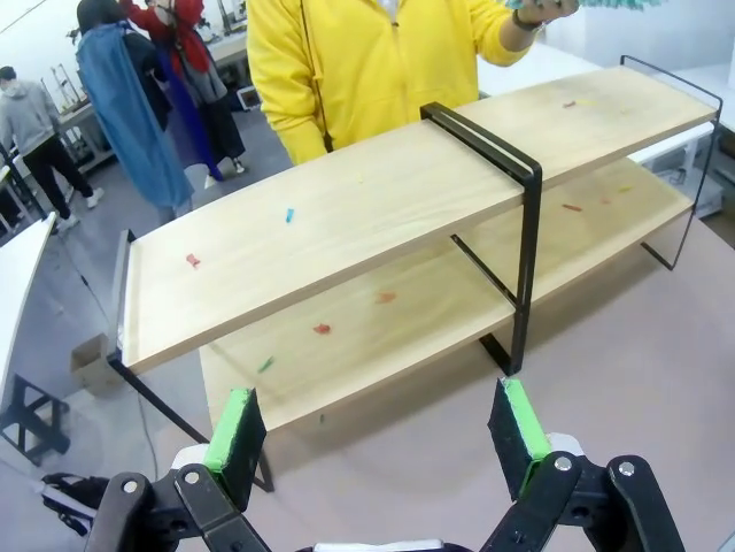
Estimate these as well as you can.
- Which is the more distant of point <503, 298> and point <303, 193>? Reply in plain English.
- Looks like point <503, 298>.
- What's the camera depth reading for point <154, 237>? (Unit: metres) No need to be exact. Reply in plain English.
- The camera is 0.45 meters from point <154, 237>.
- Guess how far point <420, 519> is from the lens. (Unit: metres) No need to be exact. Reply in plain English.
- 0.49 meters or so.
- i need the depth for point <118, 216>
(Unit: metres) No need to be exact. Reply in plain English.
- Depth: 2.82 meters.
- For this image, determine the depth of point <159, 220>. (Unit: metres) No need to be exact. Reply in plain English.
- I'd estimate 2.61 meters.
- What depth does the camera see point <230, 166> at? (Unit: metres) No need to be exact. Reply in plain English.
- Its depth is about 2.85 meters.
- I'm wondering how far point <230, 166> is from point <303, 193>. (Unit: metres) No need to be exact. Reply in plain English.
- It's about 2.71 meters.
- How far off is point <159, 220> from point <154, 237>? (Unit: metres) No need to be exact. Reply in plain English.
- Close to 2.50 meters.
